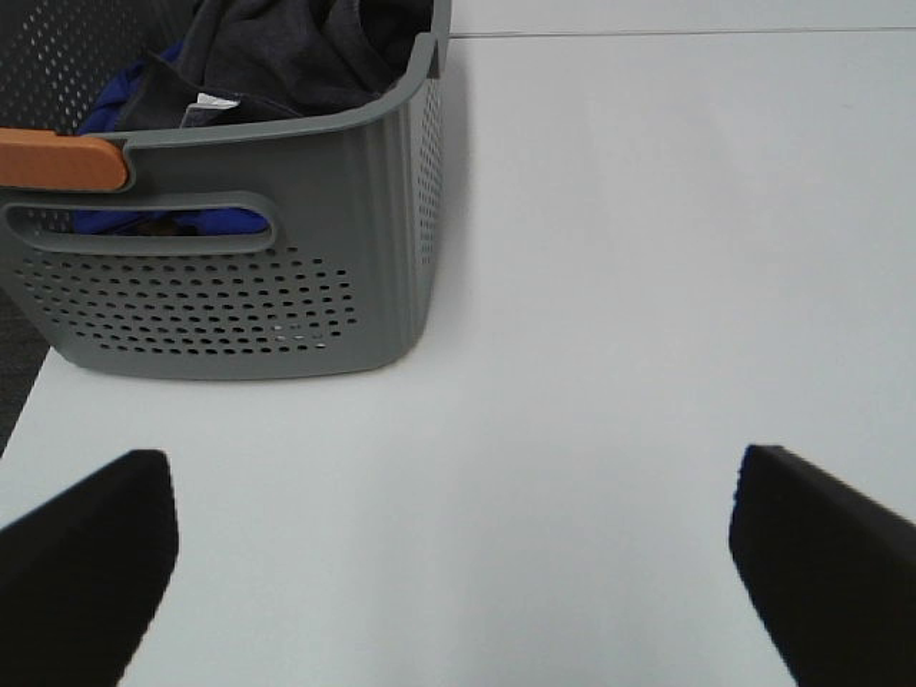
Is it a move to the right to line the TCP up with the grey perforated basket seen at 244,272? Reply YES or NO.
NO

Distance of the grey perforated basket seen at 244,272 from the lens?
35.0 centimetres

